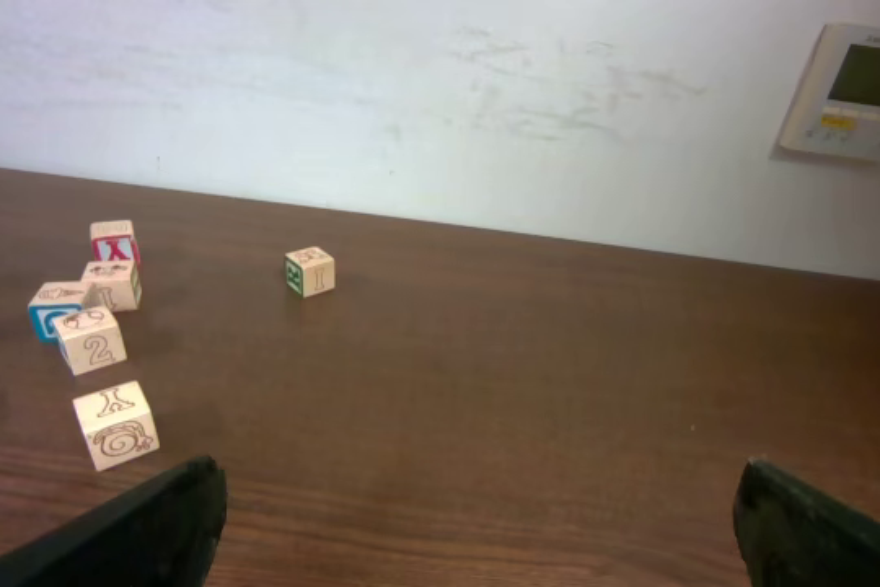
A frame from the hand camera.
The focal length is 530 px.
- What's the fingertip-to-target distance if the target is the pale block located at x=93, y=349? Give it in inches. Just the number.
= 13.5
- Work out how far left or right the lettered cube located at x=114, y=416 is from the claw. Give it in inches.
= 7.5 to the left
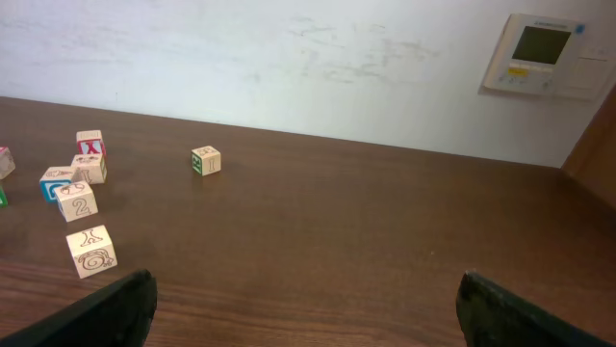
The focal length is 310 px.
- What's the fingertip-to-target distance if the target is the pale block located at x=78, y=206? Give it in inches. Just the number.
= 13.5
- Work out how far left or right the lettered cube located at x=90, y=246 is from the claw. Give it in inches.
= 7.5 to the left
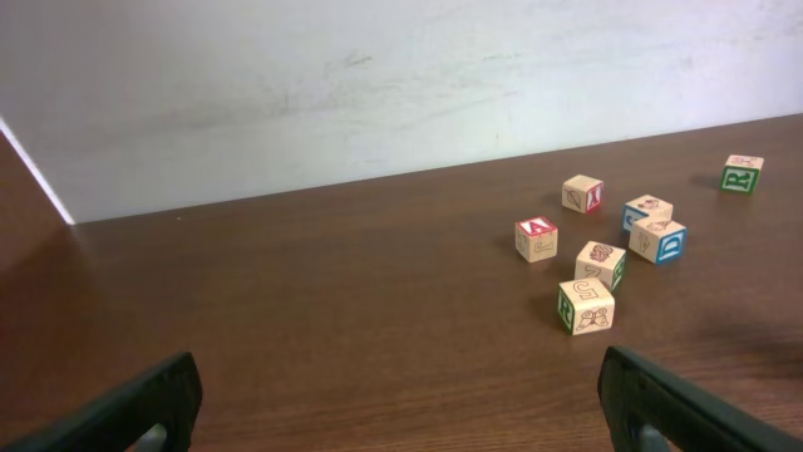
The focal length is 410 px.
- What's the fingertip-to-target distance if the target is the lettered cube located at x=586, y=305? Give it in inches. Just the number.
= 9.6
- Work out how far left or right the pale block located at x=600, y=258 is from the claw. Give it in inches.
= 6.5 to the right
